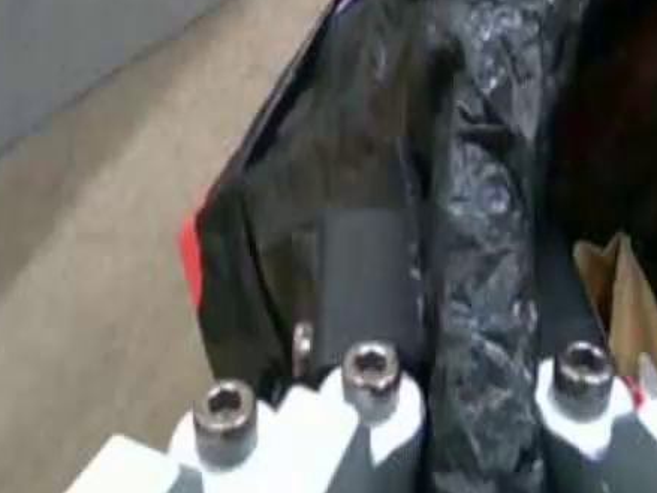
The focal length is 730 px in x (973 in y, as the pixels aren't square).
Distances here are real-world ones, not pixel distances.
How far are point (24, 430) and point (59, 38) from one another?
0.821 ft

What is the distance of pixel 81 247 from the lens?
61.3cm

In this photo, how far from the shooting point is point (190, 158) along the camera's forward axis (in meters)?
0.677

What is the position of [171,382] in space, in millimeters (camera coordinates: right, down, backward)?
(-118, 76, -565)

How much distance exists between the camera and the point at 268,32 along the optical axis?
0.779 metres

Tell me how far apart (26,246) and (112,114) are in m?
0.131

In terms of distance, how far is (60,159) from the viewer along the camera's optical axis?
0.654 meters

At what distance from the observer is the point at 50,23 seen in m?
0.611

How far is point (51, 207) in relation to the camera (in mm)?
628

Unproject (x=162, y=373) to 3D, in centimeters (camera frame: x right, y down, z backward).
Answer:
(-12.5, 7.2, -56.8)

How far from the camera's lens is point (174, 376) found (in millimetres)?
568

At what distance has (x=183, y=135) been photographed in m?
0.690

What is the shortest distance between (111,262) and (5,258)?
0.082 m

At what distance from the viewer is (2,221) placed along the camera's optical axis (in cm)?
61.4

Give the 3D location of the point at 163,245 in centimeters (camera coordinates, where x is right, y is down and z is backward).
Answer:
(-13.8, -0.2, -62.5)
